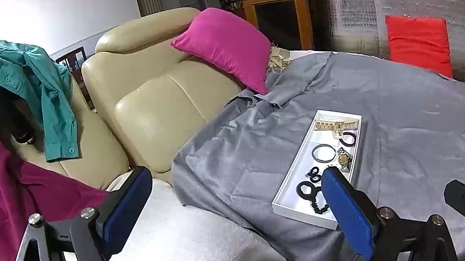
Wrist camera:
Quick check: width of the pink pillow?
Roughly 37.1 cm.

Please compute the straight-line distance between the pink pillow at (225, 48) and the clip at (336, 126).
Around 47.1 cm.

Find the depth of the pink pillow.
Estimated at 76.2 cm.

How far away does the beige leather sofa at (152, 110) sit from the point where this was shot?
I'd say 66.7 cm.

